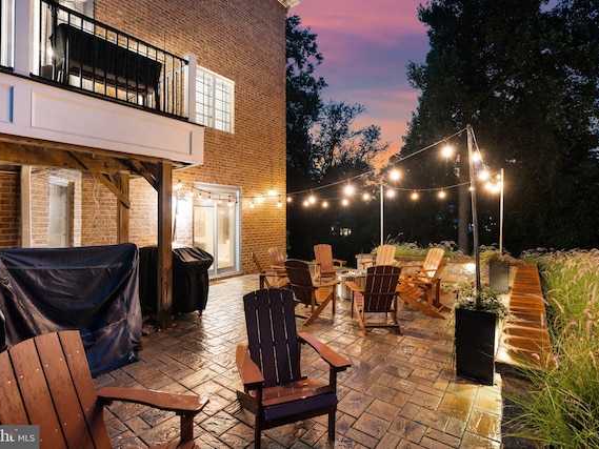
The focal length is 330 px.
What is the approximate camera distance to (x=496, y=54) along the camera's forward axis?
33.8ft

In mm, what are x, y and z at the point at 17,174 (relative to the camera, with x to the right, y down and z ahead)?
(-4482, -803, 5268)

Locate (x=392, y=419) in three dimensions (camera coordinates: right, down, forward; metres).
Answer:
(0.76, 1.61, 2.69)

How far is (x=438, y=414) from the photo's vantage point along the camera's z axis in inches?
108

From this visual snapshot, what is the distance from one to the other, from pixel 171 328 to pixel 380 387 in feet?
10.7

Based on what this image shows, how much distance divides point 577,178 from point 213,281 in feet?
40.3

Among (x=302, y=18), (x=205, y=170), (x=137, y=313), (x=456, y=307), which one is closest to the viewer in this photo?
(x=456, y=307)

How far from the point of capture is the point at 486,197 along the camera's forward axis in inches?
544

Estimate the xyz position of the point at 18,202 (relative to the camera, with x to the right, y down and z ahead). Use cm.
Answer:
(-450, -35, 531)

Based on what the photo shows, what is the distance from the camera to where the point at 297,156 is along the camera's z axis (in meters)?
18.0

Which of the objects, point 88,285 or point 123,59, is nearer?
point 88,285

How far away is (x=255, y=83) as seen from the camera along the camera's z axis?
990cm

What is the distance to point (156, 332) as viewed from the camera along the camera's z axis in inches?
189

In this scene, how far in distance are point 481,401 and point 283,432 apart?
1.80 metres

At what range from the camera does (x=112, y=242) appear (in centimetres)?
665

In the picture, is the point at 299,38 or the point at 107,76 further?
the point at 299,38

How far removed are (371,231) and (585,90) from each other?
10.6m

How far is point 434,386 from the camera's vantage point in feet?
10.5

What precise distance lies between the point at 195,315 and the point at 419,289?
4093 mm

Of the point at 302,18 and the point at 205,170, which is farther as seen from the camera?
the point at 302,18

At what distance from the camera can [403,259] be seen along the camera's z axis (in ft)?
29.1

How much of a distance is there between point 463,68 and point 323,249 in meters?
7.95

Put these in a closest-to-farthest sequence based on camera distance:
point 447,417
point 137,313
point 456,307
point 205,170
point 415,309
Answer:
point 447,417, point 456,307, point 137,313, point 415,309, point 205,170
